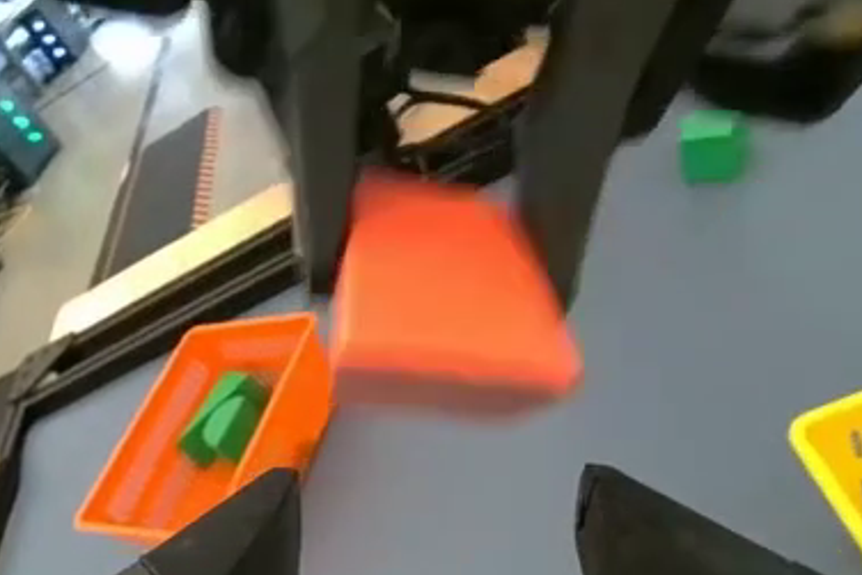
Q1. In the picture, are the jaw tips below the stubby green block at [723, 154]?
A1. Yes.

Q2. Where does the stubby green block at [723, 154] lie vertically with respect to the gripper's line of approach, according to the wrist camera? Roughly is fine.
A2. 3 centimeters up.

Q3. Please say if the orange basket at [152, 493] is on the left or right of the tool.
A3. Left.

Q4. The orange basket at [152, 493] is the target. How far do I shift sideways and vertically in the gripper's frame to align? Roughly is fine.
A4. 15 centimeters left, 16 centimeters down.

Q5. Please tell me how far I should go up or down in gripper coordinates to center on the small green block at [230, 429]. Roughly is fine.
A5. 13 centimeters down.

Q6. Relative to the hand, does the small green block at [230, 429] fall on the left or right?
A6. Left.

